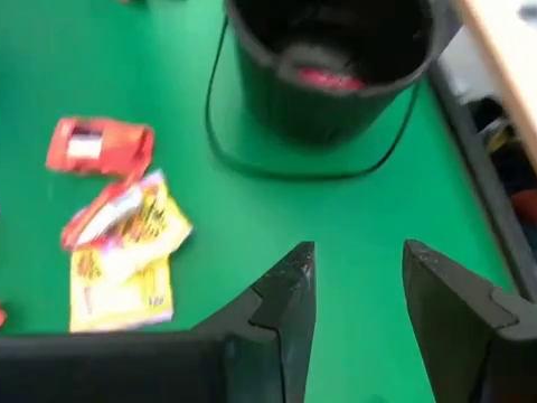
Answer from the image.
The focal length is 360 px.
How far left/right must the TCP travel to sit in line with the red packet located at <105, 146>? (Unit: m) 0.203 m to the left
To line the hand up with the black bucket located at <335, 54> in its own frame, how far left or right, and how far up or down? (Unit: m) 0.003 m to the right, then 0.065 m up
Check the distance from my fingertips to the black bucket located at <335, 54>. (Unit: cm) about 35.4 cm
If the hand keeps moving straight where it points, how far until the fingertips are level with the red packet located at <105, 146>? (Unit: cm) about 22.0 cm
